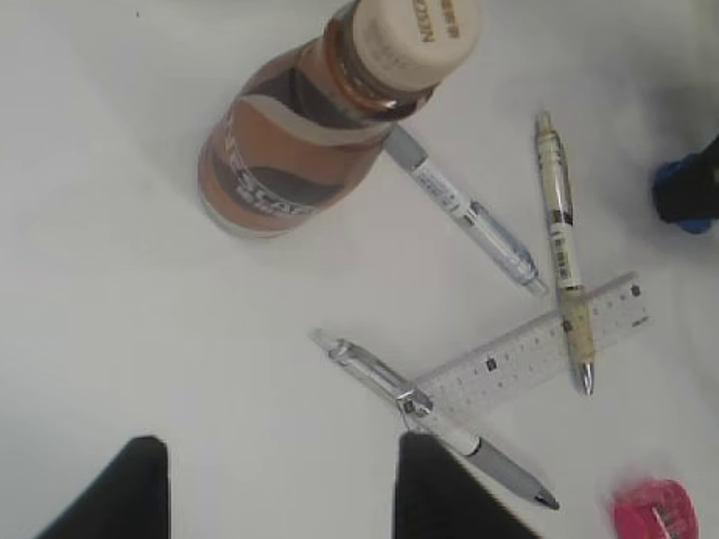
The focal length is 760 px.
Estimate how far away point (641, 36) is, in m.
0.452
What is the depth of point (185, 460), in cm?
33.0
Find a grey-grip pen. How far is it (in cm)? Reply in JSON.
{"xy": [475, 220], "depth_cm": 38.7}
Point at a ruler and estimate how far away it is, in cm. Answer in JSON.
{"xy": [526, 357], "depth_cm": 38.1}
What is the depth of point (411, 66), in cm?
20.5
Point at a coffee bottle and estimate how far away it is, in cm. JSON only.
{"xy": [298, 139], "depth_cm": 25.5}
